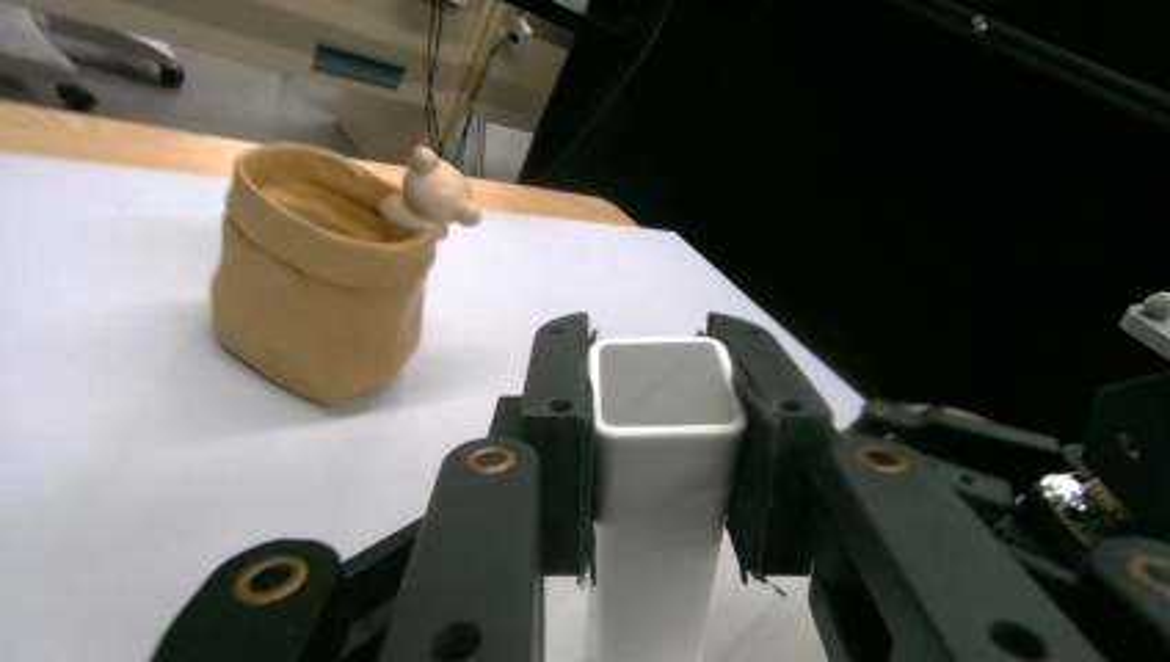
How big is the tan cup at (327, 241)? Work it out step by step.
True size ≈ 10.2 cm
Endpoints: (300, 393), (343, 157)
Apparent size = √((343 - 300)² + (393 - 157)²) = 240 px
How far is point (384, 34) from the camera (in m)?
1.34
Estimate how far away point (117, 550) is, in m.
0.17
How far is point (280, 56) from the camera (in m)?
1.26
